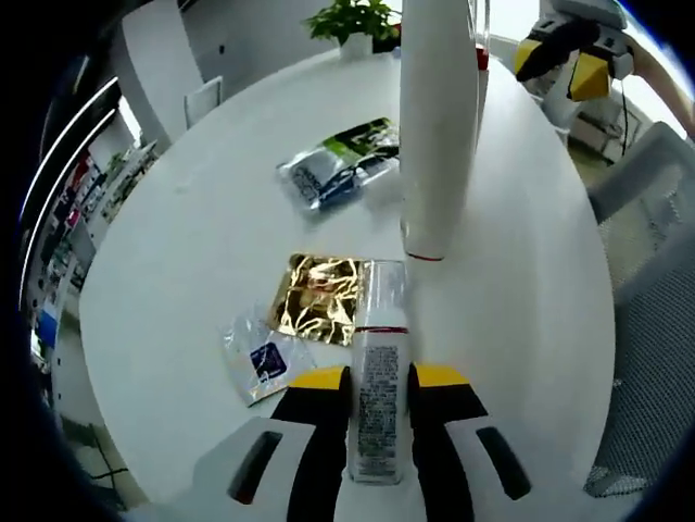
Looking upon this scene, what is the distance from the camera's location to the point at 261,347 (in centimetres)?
13.7

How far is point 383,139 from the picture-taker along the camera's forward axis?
234 mm

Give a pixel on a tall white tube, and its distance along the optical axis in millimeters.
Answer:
[437,131], 56 millimeters

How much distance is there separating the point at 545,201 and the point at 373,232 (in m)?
0.172

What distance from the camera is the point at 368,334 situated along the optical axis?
4.15 inches

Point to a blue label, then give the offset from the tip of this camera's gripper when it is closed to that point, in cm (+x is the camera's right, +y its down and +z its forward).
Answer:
(262, 359), offset (-6.9, 1.1, 0.9)

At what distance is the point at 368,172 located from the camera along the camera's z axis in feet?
0.667

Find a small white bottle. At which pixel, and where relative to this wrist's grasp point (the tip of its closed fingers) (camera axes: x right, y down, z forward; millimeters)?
(380, 408), offset (7, 13, -35)

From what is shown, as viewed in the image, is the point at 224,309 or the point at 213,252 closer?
the point at 224,309

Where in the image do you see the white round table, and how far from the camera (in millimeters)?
[184, 238], 212 millimeters

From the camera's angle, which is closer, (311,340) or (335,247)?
(311,340)

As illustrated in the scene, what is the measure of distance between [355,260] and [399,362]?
0.270 feet

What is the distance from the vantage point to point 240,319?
0.492 ft

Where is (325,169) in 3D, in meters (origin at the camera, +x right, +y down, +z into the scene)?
(-0.045, -0.100, 0.217)

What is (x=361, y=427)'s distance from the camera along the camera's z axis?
0.086 metres

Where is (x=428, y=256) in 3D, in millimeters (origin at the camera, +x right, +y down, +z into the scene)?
(30, -6, 114)

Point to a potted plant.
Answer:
(353, 22)

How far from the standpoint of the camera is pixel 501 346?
0.389 feet

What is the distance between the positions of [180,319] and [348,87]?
51.0 cm

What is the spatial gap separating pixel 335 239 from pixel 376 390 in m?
0.115

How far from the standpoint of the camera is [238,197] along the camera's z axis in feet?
0.743

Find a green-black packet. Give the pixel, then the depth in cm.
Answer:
[342,162], 21.7 cm

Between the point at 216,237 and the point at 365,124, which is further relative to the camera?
the point at 365,124
